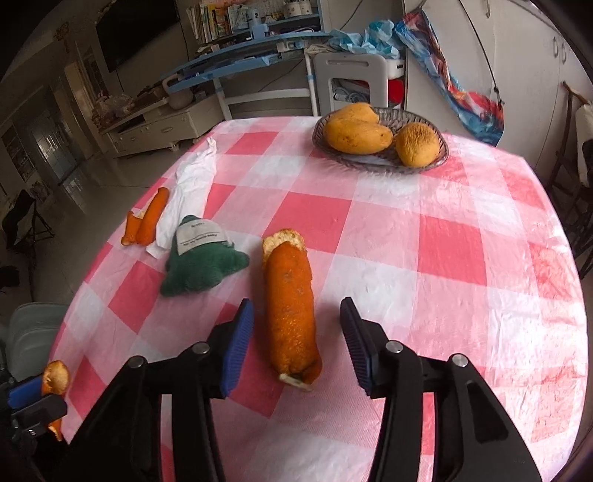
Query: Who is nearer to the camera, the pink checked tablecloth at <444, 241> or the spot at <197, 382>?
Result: spot at <197, 382>
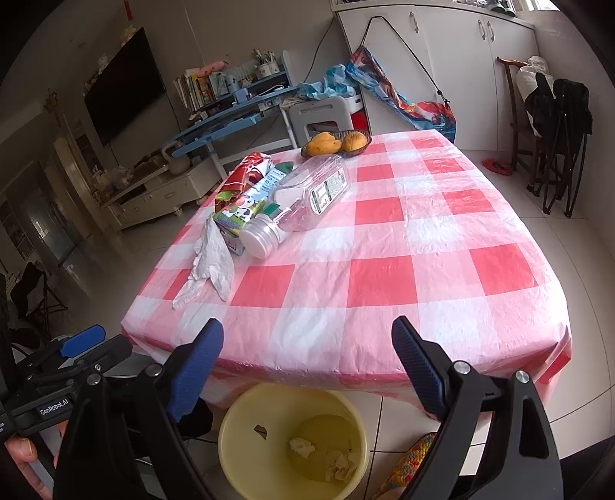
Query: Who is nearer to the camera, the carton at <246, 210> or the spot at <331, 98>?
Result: carton at <246, 210>
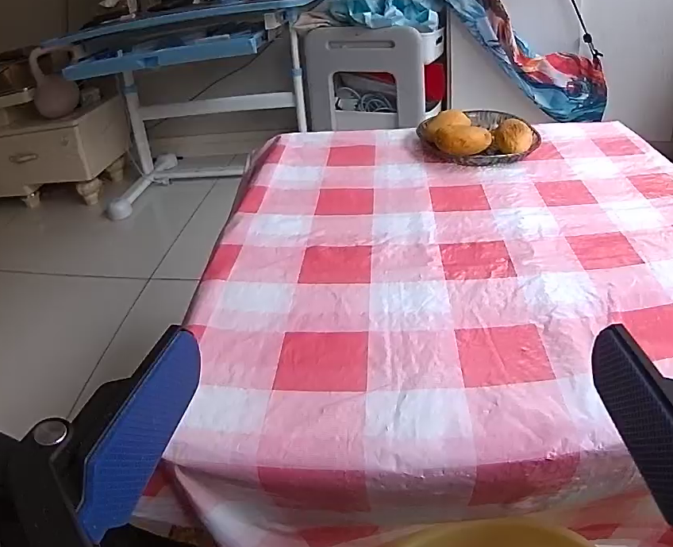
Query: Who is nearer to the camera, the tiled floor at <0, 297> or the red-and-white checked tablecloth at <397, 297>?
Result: red-and-white checked tablecloth
